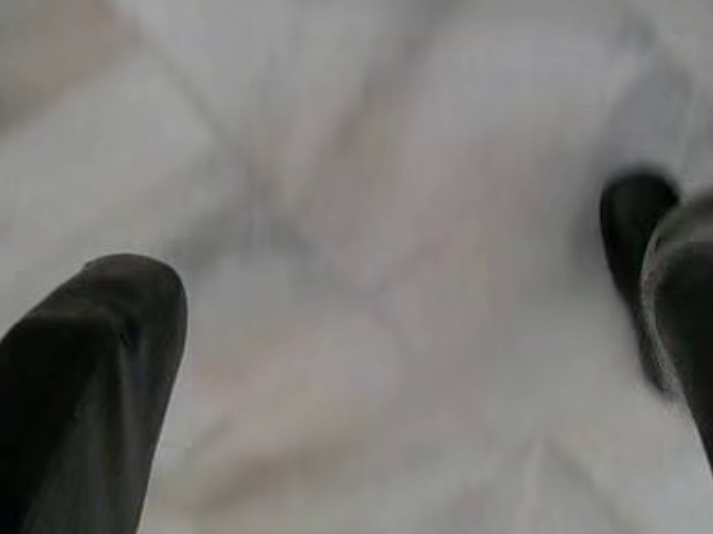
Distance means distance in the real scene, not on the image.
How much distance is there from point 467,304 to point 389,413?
120 millimetres

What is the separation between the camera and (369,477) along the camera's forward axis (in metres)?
0.684

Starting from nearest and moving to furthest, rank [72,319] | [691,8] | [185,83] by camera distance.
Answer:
[72,319], [691,8], [185,83]

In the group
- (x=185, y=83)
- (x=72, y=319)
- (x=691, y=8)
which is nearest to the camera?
(x=72, y=319)

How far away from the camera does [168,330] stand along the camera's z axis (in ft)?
0.316

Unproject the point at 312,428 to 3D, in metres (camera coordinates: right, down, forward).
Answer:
(-0.040, 0.145, 0.684)

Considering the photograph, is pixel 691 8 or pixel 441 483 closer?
pixel 691 8

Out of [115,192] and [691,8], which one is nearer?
[691,8]

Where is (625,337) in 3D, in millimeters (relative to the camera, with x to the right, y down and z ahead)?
(226, 59, 627)

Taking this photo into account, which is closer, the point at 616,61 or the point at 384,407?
the point at 616,61

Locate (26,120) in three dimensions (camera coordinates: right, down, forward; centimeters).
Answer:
(-29.9, -13.3, 68.2)

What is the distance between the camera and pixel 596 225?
2.008 ft

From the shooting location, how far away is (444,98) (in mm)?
611

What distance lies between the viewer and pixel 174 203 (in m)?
0.668

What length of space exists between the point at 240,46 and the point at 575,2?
277mm

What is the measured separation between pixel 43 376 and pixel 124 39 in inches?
25.23

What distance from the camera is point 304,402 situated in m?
0.681

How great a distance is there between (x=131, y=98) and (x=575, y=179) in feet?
1.271

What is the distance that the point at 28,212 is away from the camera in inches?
27.52

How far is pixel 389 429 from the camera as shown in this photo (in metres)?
0.673

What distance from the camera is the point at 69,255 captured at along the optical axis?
69.9 centimetres

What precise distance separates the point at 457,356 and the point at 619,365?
13.6 cm

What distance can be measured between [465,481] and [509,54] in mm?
372
